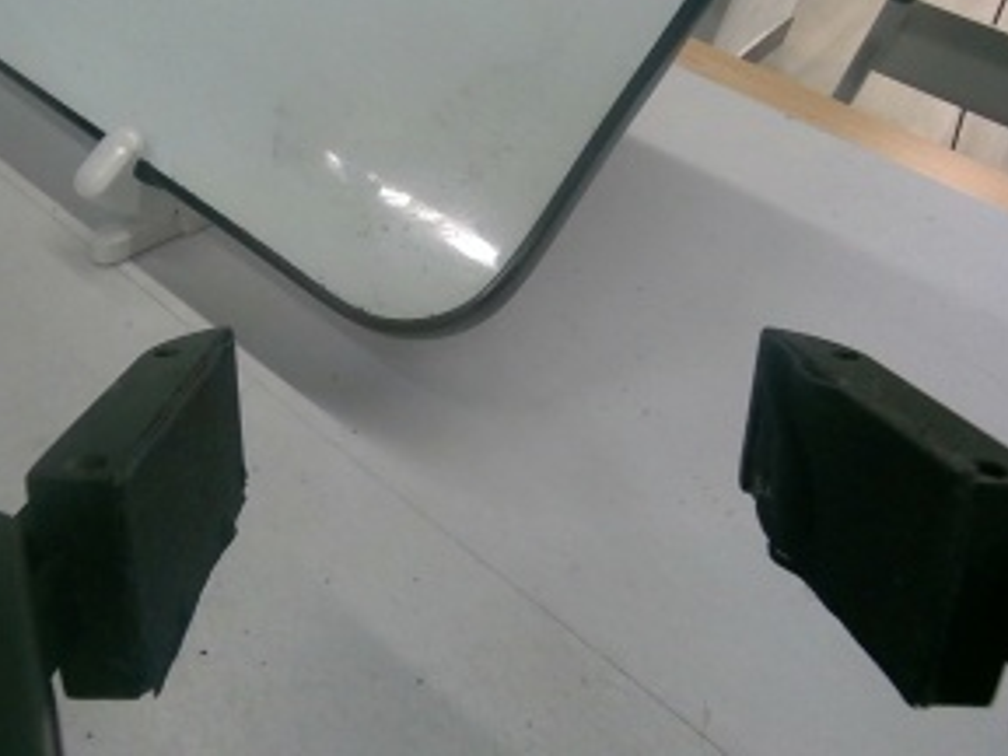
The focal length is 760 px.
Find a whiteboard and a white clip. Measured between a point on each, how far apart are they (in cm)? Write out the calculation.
Whiteboard: pixel (379, 75), depth: about 19.5 cm
White clip: pixel (145, 222), depth: about 22.5 cm
Difference across the image: about 7.9 cm
Depth difference = 22.5 - 19.5 = 3.0 cm
Distance = sqrt(difference across the image^2 + depth difference^2) = sqrt(7.9^2 + 3.0^2) = 8.5 cm
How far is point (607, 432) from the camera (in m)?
0.209
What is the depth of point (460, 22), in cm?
19.1
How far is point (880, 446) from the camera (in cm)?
7.6
